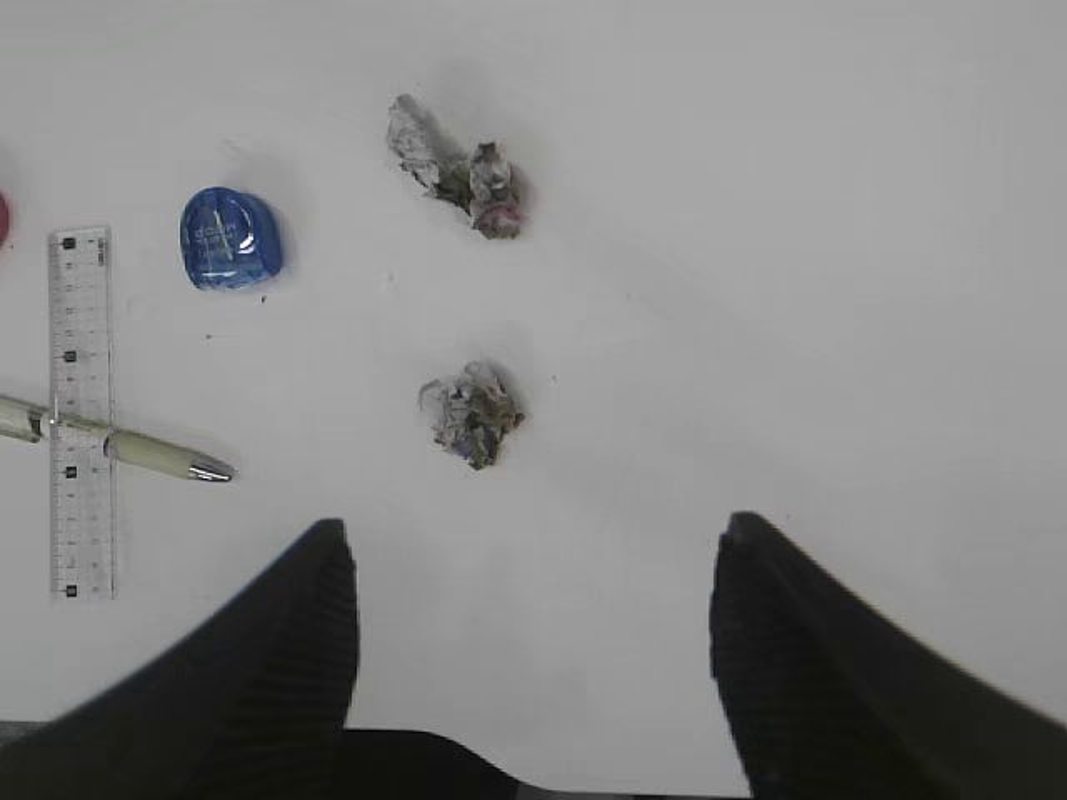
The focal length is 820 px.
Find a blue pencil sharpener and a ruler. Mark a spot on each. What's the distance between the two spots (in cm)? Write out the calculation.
Blue pencil sharpener: pixel (230, 242), depth ≈ 33.3 cm
Ruler: pixel (79, 250), depth ≈ 36.2 cm
Gap across the image ≈ 7.7 cm
Depth gap = 36.2 - 33.3 = 2.9 cm
Straight-line distance = √(gap across the image² + depth gap²) = √(7.7² + 2.9²) = 8.2 cm
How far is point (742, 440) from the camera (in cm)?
32.7
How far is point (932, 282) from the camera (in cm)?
31.4
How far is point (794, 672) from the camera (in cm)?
8.9
